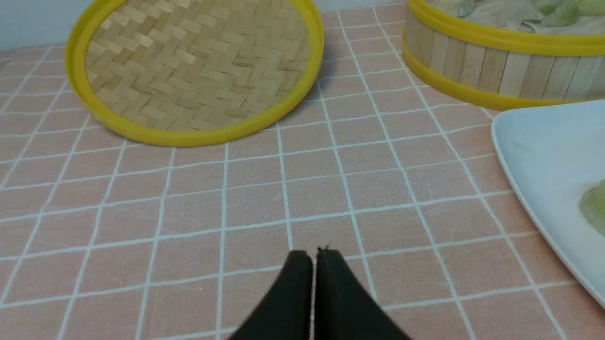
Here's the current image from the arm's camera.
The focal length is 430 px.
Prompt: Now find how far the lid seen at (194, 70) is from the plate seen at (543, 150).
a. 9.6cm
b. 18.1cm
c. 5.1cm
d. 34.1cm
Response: d

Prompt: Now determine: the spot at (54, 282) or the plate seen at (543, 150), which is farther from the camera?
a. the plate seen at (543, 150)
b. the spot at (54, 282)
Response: a

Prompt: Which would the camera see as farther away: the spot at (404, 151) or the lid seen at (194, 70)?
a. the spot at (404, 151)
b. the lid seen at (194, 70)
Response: b

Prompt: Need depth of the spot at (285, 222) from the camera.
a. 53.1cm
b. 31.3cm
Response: b

